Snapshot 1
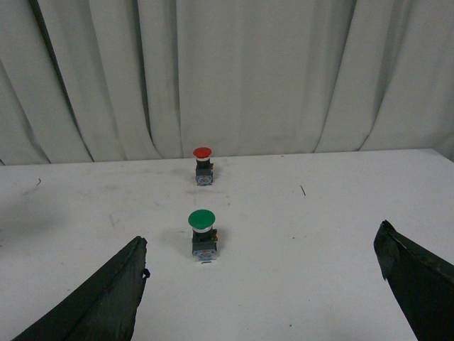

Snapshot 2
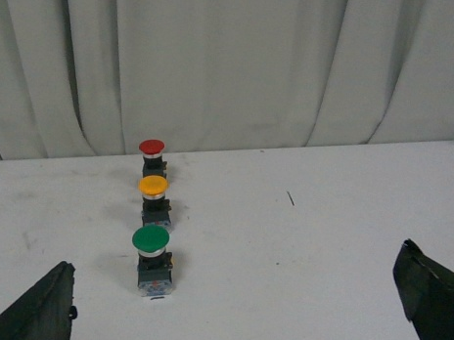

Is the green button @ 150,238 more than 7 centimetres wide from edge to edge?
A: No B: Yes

A

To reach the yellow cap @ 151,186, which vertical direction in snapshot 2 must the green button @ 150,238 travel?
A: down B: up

B

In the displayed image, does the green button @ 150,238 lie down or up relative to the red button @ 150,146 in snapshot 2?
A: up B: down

B

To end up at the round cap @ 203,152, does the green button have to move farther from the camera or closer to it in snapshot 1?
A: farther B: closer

A

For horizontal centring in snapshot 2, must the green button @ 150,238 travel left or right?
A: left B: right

B

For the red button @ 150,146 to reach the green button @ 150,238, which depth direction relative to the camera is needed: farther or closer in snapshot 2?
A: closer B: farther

A

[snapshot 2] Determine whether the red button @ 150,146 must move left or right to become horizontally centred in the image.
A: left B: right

B

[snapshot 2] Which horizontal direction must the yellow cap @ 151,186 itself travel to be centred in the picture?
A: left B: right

B

